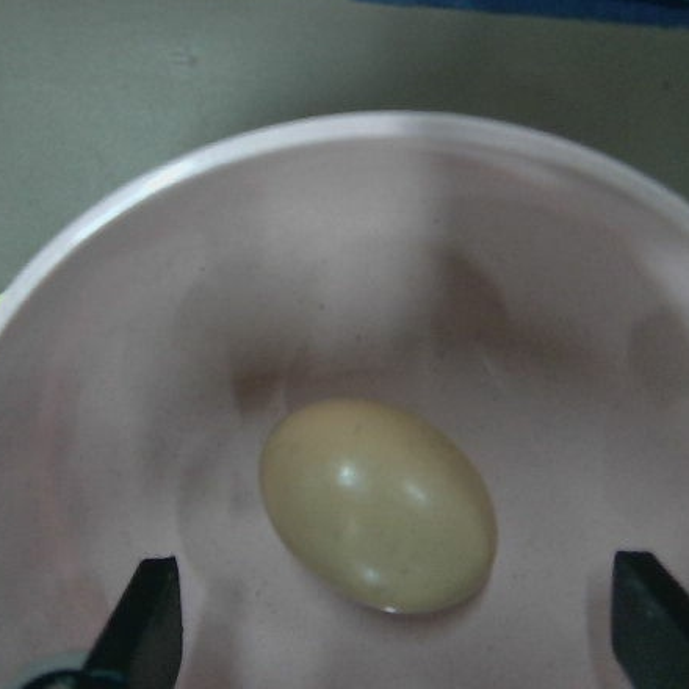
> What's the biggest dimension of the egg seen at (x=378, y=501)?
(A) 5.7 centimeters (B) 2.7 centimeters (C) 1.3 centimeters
(A) 5.7 centimeters
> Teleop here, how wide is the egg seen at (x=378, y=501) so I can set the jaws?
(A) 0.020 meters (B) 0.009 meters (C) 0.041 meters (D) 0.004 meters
(C) 0.041 meters
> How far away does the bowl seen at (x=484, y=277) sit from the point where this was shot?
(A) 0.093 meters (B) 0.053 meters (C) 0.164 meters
(C) 0.164 meters
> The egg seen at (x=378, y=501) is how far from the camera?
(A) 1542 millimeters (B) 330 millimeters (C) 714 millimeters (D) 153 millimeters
(D) 153 millimeters
